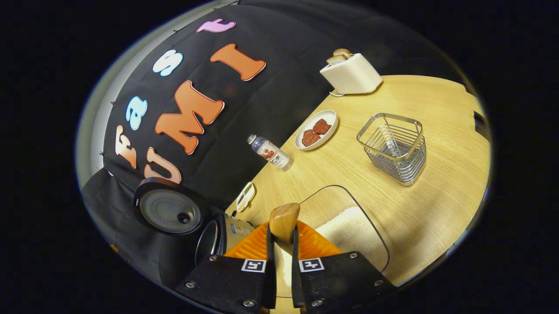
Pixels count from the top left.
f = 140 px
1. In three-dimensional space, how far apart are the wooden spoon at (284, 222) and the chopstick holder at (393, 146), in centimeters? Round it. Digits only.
26
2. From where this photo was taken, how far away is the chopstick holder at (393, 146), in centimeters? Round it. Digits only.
21
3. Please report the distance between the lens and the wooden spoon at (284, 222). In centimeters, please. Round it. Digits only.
11
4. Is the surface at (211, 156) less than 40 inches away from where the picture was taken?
Yes.
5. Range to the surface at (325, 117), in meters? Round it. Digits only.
0.54
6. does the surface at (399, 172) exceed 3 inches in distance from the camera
Yes.
